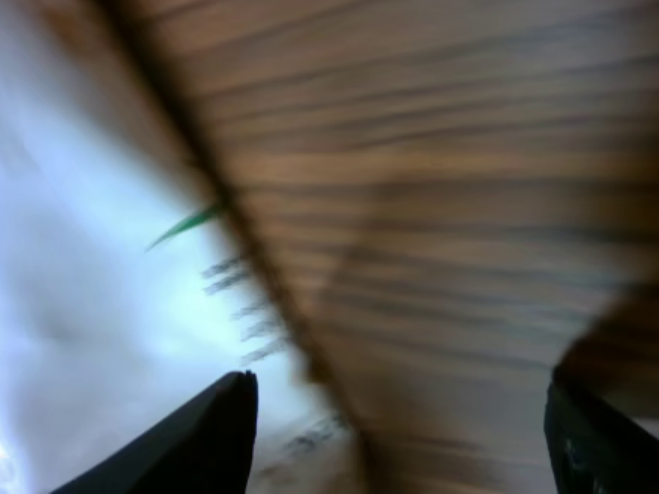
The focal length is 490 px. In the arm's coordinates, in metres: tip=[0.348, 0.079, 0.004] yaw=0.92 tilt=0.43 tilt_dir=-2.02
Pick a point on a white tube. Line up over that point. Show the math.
White tube: at (32, 254)
Going straight down, the gripper lands at: (430, 351)
Gap right in the image ≈ -0.101 m
Gap up in the image ≈ 0.009 m
Image right, in the arm's axes = (cos(yaw), sin(yaw)) = (cos(0.92), sin(0.92)) = (0.606, 0.796)
Image up, in the arm's axes = (-sin(yaw), cos(yaw)) = (-0.796, 0.606)
Move = gap right × image right + gap up × image up = -0.101 × (0.606, 0.796) + 0.009 × (-0.796, 0.606) = (-0.068, -0.075) m
Goal = tip + move = (0.348, 0.079) + (-0.068, -0.075) = (0.280, 0.004) m
Distance to move = √((-0.068)² + (-0.075)²) = 0.101 m
Lined up before moving (within 0.02 m)? 0.101 ≥ 0.02, so no
